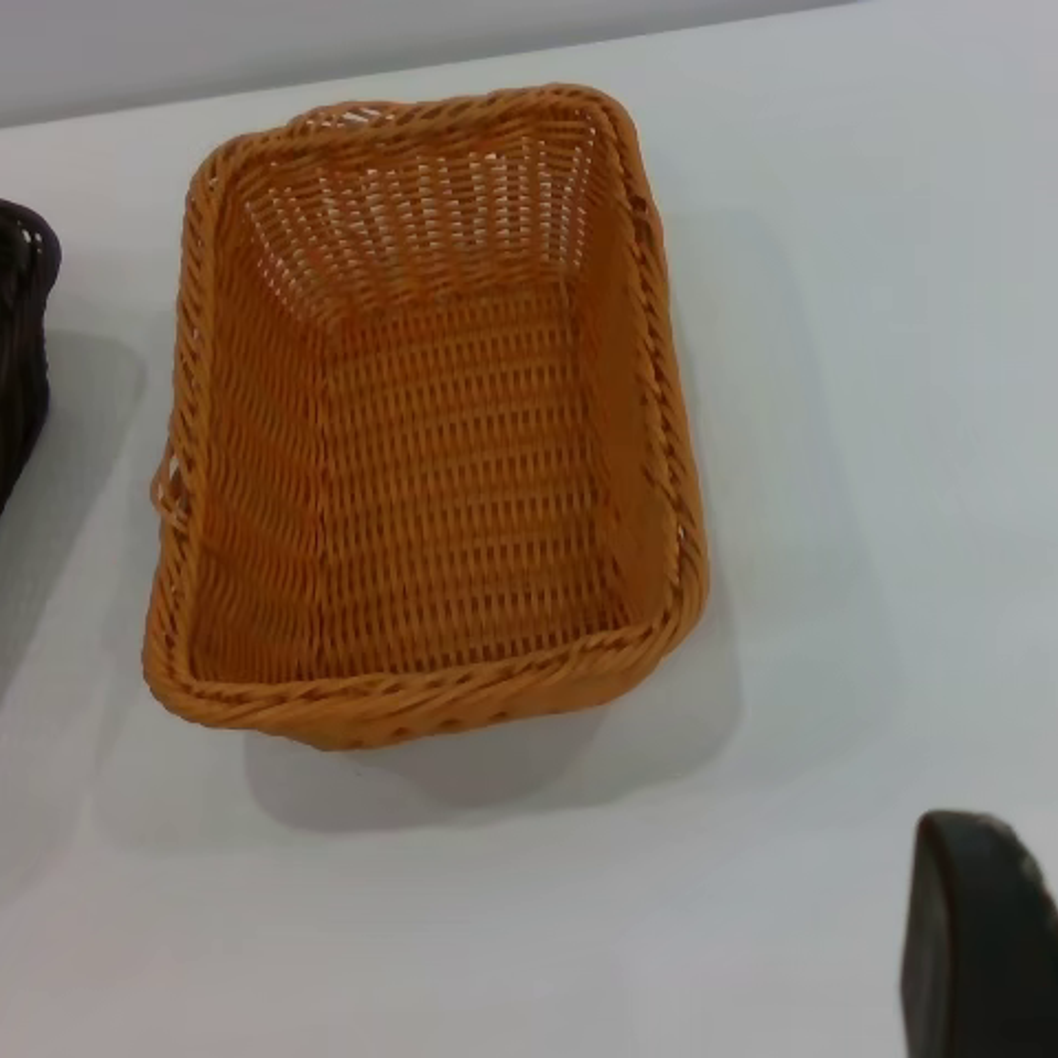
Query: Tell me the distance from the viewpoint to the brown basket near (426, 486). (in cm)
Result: 57.2
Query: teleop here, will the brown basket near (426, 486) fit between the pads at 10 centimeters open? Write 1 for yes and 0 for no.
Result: 0
